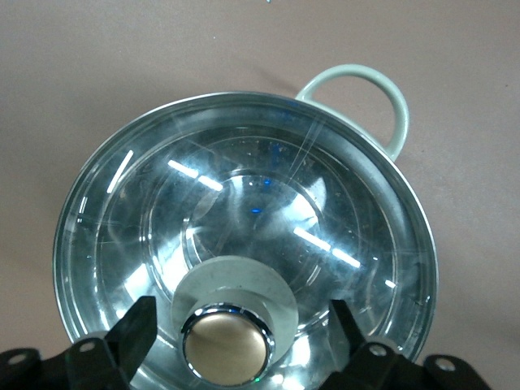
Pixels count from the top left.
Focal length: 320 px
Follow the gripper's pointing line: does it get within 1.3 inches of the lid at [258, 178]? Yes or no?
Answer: No.
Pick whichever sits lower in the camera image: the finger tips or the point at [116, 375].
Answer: The point at [116, 375].
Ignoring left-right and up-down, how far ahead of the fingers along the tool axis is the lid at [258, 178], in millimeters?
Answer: 102
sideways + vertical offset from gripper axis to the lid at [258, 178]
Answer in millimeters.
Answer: right: 7, then up: 70
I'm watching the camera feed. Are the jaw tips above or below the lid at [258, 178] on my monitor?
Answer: Below.
